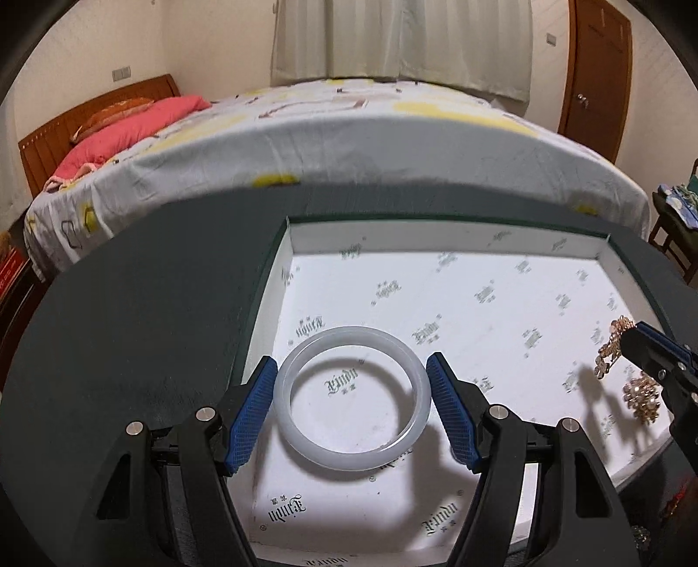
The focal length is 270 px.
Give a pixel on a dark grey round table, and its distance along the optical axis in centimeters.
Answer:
(131,327), 17.1 centimeters

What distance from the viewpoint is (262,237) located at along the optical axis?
25.1 centimetres

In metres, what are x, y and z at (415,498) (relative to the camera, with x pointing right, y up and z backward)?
(0.029, -0.096, -0.094)

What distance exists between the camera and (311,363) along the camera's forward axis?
146mm

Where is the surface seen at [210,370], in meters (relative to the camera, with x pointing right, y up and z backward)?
(-0.090, -0.050, -0.148)

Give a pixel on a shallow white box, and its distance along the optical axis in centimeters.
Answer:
(436,237), 19.9 centimeters

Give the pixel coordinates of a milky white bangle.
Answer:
(344, 457)

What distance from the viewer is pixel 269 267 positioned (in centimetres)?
16.3

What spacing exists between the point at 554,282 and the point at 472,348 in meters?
0.114

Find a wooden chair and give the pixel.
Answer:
[671, 235]

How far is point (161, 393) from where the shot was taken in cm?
13.3

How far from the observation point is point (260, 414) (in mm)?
92

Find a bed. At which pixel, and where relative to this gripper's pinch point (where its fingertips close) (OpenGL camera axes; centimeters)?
(349, 144), offset (-0.4, 24.8, -21.4)

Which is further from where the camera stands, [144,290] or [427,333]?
[144,290]

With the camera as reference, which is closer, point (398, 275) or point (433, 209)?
point (398, 275)

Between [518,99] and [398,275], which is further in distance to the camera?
[518,99]

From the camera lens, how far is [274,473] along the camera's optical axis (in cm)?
10.3

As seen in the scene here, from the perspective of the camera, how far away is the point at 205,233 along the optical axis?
0.879ft

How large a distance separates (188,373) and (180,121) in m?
1.223

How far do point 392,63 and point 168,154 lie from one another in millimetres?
1450

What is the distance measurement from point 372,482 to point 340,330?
7.6cm

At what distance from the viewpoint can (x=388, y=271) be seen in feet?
0.638
